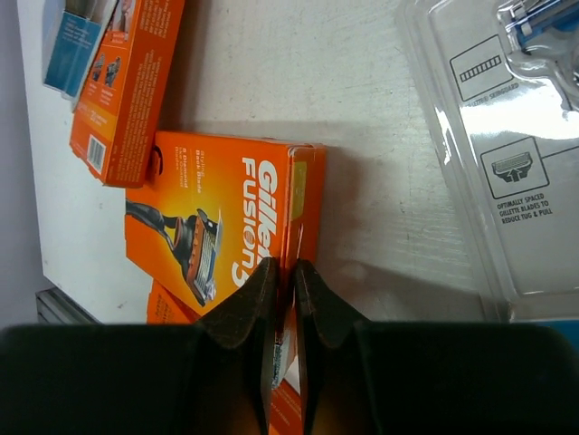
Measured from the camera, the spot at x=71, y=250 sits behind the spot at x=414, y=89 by 13 inches.
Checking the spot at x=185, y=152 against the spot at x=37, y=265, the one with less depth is the spot at x=185, y=152.
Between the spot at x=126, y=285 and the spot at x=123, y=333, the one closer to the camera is the spot at x=123, y=333.
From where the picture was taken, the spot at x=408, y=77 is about 5 inches away.
